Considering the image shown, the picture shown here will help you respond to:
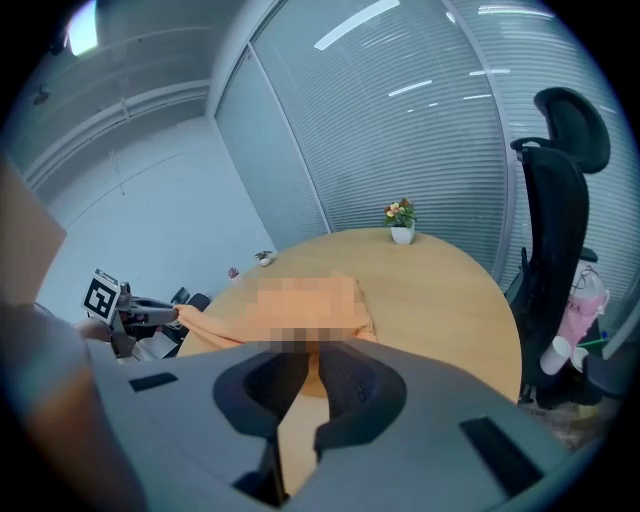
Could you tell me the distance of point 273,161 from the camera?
113.6cm

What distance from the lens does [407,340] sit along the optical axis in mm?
226

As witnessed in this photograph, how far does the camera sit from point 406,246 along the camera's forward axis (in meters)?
0.47

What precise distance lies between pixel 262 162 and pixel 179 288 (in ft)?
5.72

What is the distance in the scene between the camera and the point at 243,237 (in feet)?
6.00

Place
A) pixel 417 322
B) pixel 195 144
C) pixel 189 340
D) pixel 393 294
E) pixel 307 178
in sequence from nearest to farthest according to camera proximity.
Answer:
pixel 417 322, pixel 393 294, pixel 189 340, pixel 307 178, pixel 195 144

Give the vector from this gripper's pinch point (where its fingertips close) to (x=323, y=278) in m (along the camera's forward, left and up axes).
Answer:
(0.370, -0.030, -0.011)

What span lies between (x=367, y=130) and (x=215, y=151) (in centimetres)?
182.3

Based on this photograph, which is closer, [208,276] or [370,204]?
[370,204]

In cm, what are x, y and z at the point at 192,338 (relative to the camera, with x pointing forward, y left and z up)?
(42.1, 45.1, -29.2)

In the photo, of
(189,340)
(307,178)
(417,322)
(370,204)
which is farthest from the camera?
(307,178)

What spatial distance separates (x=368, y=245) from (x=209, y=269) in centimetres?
188.8

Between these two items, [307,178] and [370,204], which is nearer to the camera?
[370,204]

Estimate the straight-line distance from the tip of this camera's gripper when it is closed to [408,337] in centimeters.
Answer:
23.2

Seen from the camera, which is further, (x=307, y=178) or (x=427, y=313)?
(x=307, y=178)

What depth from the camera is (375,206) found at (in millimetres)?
841

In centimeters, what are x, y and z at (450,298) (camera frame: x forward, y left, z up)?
(25.2, -28.4, -8.5)

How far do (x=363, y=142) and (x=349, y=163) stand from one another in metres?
0.15

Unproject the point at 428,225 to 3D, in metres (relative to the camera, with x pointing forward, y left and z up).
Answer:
(0.688, -0.599, 0.176)

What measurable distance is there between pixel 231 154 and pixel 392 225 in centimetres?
198.3

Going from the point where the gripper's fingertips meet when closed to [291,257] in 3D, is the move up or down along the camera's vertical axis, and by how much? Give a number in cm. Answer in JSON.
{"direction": "up", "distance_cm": 5.8}

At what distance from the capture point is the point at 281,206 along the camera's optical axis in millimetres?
1432

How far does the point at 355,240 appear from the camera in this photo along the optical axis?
2.145ft

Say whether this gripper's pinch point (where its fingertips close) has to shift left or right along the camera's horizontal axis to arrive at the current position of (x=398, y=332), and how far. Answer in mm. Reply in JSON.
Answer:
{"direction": "right", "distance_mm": 162}

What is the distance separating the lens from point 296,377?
88 millimetres

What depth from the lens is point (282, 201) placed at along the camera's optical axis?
1.37 metres

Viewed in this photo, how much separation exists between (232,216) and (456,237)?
2.11m
